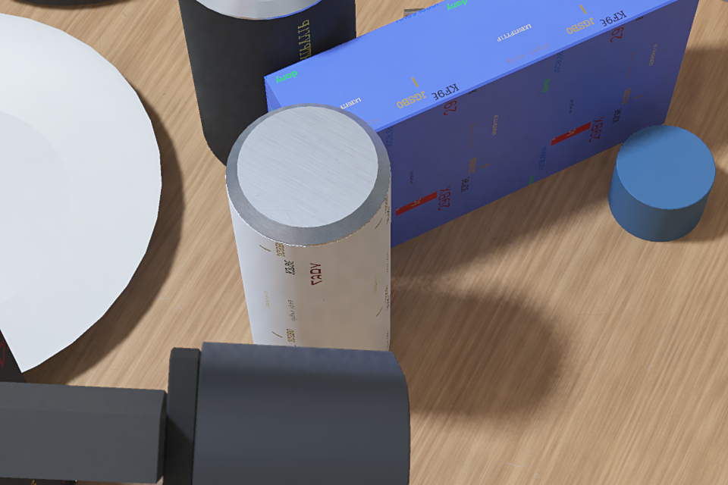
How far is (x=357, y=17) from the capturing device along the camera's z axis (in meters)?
0.703

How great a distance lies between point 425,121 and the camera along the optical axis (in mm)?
575

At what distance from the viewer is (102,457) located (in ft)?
0.998

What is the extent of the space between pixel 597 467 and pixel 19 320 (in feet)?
0.753

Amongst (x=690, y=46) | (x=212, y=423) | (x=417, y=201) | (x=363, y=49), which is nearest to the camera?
(x=212, y=423)

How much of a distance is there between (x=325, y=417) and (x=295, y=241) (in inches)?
8.28

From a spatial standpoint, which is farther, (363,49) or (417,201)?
(417,201)

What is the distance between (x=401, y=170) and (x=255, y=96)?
62 mm

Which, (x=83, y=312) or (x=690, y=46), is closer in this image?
(x=83, y=312)

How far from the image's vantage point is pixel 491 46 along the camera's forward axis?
58.1 centimetres

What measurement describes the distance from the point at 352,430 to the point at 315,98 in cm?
29.1

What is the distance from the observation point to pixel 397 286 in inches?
25.17

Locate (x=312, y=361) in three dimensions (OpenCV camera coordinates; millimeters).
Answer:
(-10, 23, 313)

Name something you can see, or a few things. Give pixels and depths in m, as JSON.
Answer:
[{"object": "can", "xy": [313, 228], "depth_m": 0.500}]

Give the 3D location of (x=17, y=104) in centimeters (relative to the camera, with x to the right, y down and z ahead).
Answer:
(-14.6, -5.8, 67.6)

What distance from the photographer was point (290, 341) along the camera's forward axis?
568 millimetres

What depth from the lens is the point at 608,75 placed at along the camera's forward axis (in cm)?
61.3

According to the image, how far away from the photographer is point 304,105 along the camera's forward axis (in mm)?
523
